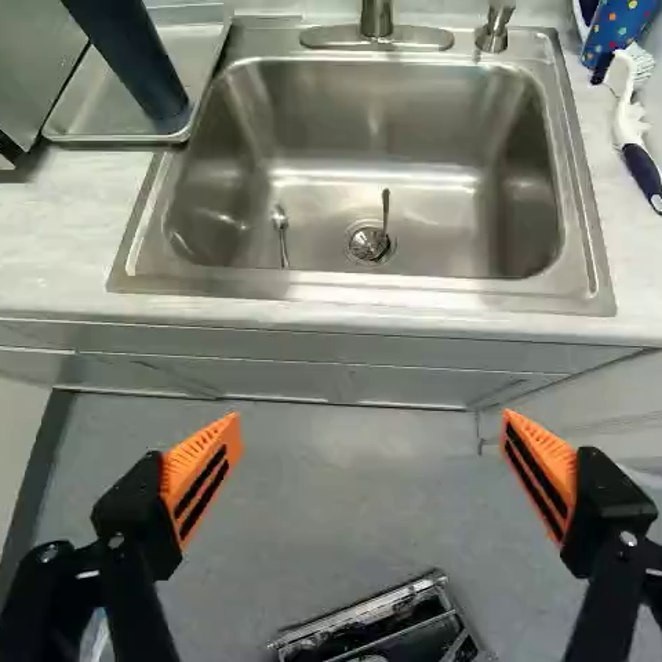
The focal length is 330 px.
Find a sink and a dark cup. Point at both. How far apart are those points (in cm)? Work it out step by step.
Sink: at (370, 287), depth ~ 40.9 cm
Dark cup: at (135, 62), depth ~ 42.5 cm
Difference in the image plane ~ 43.3 cm
Depth difference = 42.5 - 40.9 = 1.6 cm
Straight-line distance = sqrt(difference in the image plane**2 + depth difference**2) = sqrt(43.3**2 + 1.6**2) = 43.3 cm
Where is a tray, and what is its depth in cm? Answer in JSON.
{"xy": [86, 108], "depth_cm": 51.8}
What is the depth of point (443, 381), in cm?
68.0
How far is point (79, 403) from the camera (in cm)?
122.4
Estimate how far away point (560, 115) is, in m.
0.49
